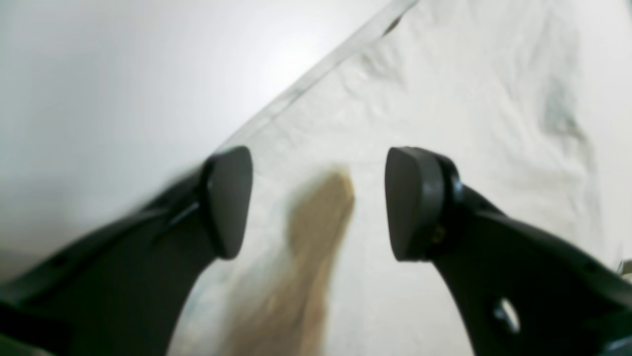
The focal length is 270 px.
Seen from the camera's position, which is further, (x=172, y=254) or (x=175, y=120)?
(x=175, y=120)

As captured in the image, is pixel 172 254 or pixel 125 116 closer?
pixel 172 254

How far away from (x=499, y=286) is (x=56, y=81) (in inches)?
5.70

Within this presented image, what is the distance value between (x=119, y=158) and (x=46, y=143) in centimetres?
2.1

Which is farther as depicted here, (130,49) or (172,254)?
(130,49)

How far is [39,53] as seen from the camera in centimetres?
8.5

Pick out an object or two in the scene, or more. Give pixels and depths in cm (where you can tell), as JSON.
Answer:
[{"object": "bare white table", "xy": [124, 79], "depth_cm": 9.5}, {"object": "wrinkled pale t-shirt", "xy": [444, 99]}]

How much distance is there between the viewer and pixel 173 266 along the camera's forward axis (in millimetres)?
69

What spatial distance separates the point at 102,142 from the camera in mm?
94

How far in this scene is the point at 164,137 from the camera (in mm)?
101

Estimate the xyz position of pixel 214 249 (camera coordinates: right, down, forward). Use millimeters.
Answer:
(-34, 22, 85)

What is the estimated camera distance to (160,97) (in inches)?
3.95

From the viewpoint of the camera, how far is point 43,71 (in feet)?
0.28

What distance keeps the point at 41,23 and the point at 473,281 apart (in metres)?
0.15

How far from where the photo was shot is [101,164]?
0.09 meters

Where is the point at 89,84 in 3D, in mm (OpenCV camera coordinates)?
(-80, -33, 91)

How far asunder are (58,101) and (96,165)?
0.02 m

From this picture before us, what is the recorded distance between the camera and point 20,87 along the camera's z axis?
0.276ft
